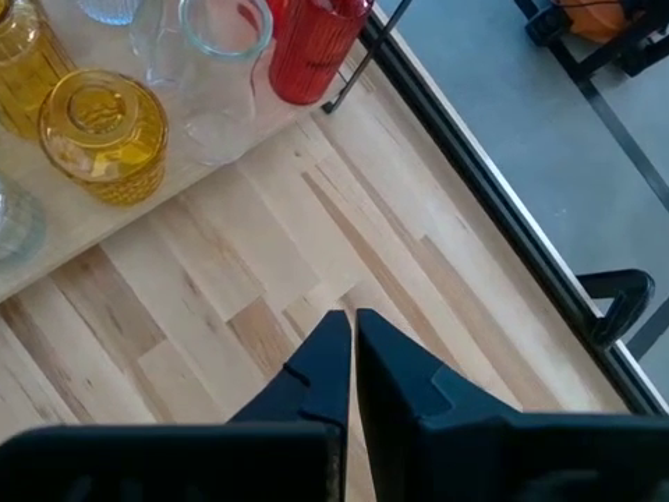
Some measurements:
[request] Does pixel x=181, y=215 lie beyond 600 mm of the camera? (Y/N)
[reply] N
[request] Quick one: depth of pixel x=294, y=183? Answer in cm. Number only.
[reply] 42.1
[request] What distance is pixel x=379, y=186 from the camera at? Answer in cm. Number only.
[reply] 44.7
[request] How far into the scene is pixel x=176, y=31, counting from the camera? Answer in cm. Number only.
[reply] 30.6
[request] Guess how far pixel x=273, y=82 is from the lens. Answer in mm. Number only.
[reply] 372
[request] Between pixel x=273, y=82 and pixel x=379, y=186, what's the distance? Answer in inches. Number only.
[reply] 5.6
